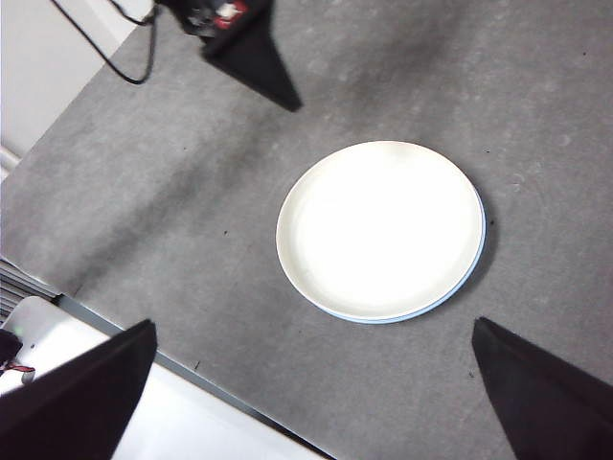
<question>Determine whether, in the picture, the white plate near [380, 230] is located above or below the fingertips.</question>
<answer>The white plate near [380, 230] appears above the fingertips in the picture.</answer>
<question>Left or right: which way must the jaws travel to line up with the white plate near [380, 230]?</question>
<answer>Hmm, right.</answer>
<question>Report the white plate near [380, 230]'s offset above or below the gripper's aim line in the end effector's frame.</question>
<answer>You'd move 9.3 cm down.</answer>
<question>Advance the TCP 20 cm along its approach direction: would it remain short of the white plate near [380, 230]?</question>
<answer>Yes.</answer>
